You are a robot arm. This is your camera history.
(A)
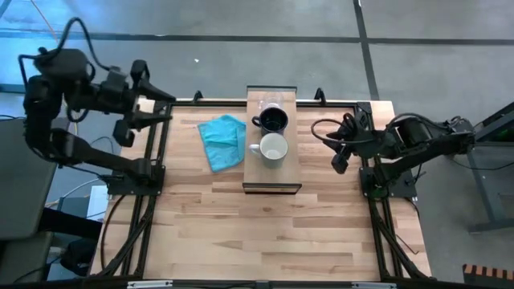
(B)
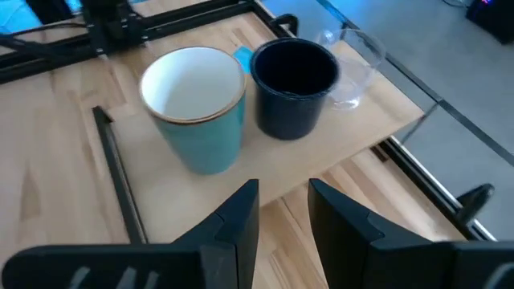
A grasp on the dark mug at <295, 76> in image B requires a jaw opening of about 9.0 cm.
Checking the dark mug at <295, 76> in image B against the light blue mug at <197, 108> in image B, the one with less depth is the light blue mug.
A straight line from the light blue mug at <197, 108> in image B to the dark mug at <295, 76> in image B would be 16.9 cm long.
